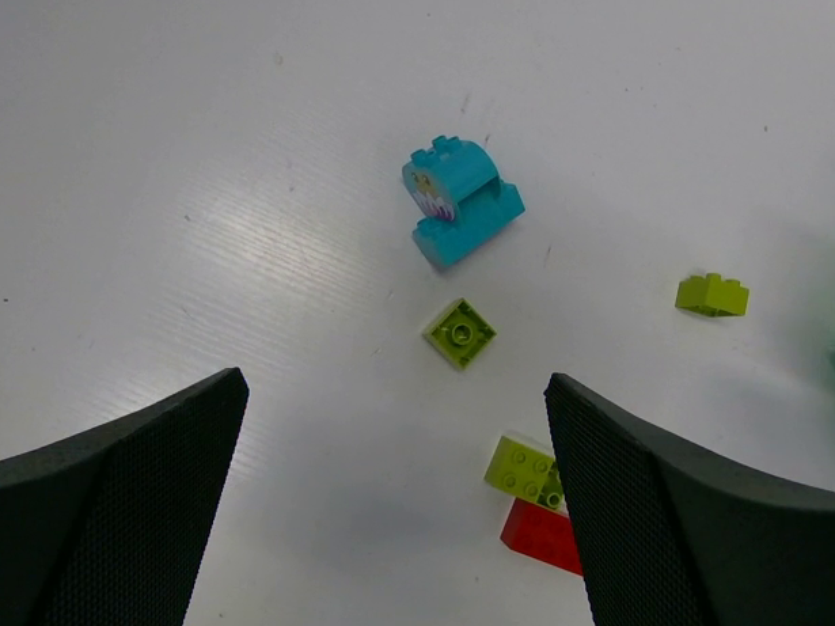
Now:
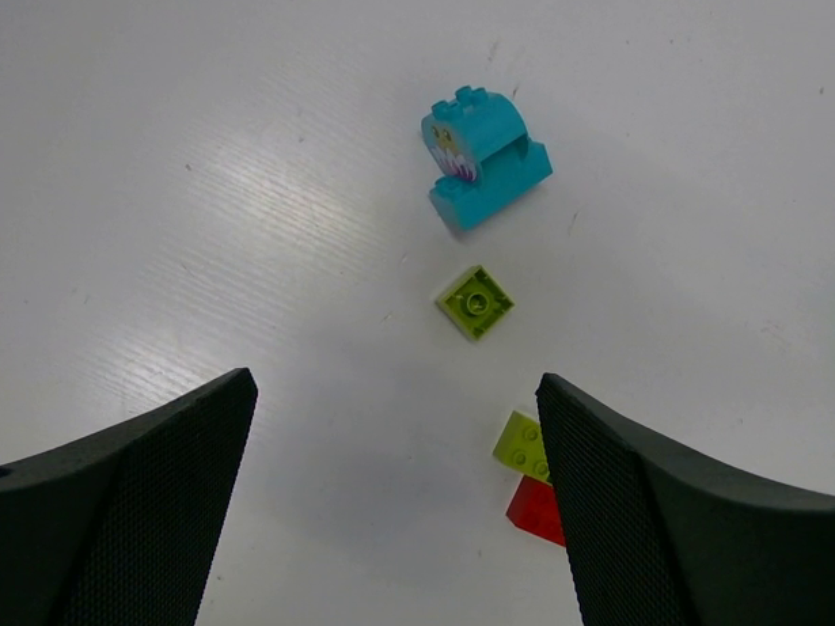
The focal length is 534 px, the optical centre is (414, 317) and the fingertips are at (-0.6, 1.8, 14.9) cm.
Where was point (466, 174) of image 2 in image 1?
[445, 215]
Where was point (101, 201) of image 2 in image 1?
[104, 252]
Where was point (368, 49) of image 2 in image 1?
[351, 106]
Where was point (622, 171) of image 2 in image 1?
[589, 207]
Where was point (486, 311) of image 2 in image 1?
[470, 341]
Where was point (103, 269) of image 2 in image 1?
[107, 315]
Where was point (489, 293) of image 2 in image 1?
[472, 324]
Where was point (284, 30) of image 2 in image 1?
[273, 91]
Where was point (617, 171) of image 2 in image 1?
[584, 208]
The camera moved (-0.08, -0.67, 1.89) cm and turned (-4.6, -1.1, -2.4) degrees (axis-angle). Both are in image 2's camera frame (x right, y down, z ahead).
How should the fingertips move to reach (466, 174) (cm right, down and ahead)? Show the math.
In image 1: (445, 215)
Lens distortion: small
With the camera's turn undone = (445, 215) rotated by (4.6, 1.1, 2.4) degrees = (461, 171)
Shift in x = 461 - 466 = -5 px, too small to triangulate
Estimated depth ≈ 29.1 cm
Right of the camera = (x - centre x) * depth / focal length = (466 - 414) * 29.1 / 534 = 2.8 cm
Down from the camera = (y - centre y) * depth / focal length = (174 - 317) * 29.1 / 534 = -7.8 cm
From the fingertips = (right, down, depth) - fingertips = (2.8, -7.8, 29.1) - (-0.6, 1.8, 14.9) = (3.4, -9.6, 14.2) cm
Is that point where the fingertips would close? no
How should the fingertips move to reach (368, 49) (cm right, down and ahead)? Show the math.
In image 1: (351, 106)
Lens distortion: small
With the camera's turn undone = (351, 106) rotated by (4.6, 1.1, 2.4) degrees = (369, 53)
Shift in y = 53 - 49 = 4 px, too small to triangulate
Estimated depth ≈ 31.1 cm
Right of the camera ≈ -2.7 cm
Down from the camera ≈ -15.8 cm
From the fingertips = (right, down, depth) - fingertips = (-2.7, -15.8, 31.1) - (-0.6, 1.8, 14.9) = (-2.1, -17.6, 16.2) cm
Is that point where the fingertips would close? no
